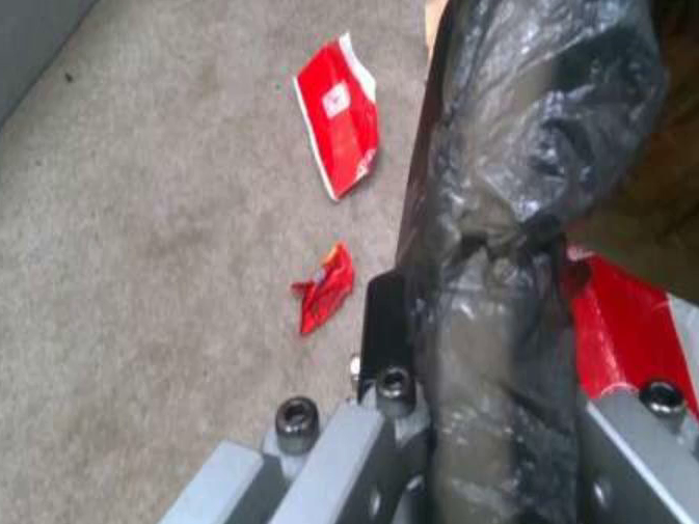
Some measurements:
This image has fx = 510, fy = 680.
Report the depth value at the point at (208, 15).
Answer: It's 0.757 metres away.
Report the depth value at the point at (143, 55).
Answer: It's 0.698 metres away.
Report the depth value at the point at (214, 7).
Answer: It's 0.768 metres away.
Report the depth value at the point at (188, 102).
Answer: It's 0.659 metres away.
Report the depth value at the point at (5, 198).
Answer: It's 0.565 metres away.
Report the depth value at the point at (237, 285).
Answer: It's 0.518 metres away.
